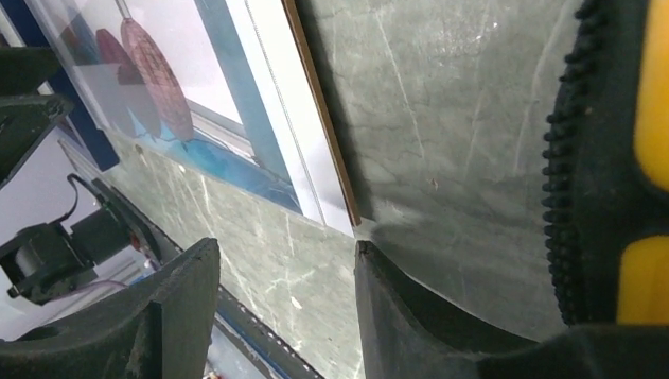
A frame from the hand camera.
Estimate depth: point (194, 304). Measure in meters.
I'd estimate 0.111m.
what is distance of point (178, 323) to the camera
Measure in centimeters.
Looks like 9.7cm.
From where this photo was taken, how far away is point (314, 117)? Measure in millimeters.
130mm.
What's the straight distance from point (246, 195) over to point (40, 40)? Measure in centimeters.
The distance is about 28.3cm.
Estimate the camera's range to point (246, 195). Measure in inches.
8.5in, roughly.
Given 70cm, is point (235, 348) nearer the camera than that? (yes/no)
Yes
